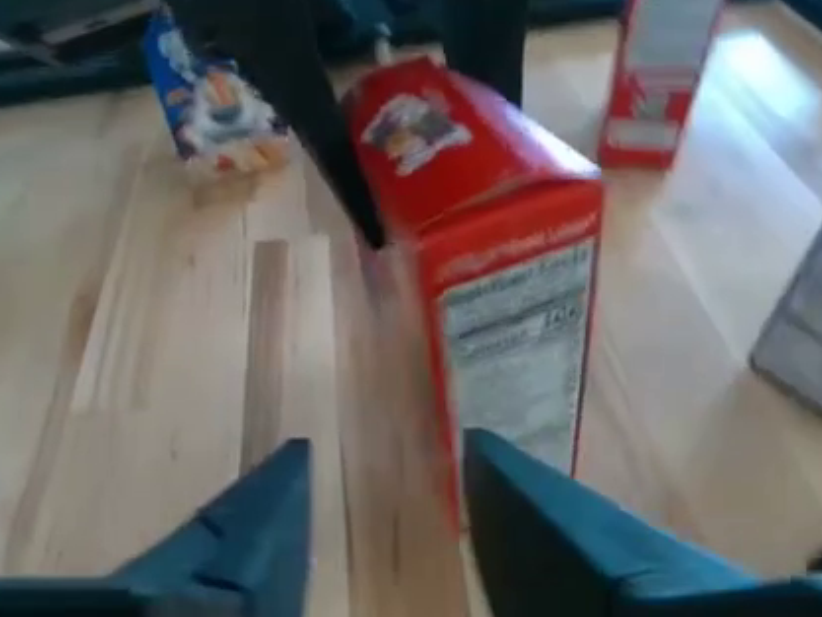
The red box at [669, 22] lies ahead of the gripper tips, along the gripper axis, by 10.1 inches.
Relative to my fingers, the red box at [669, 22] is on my right.
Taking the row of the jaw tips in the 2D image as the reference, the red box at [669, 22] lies above it.
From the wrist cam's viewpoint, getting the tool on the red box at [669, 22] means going up.
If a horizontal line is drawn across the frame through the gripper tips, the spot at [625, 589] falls below it.
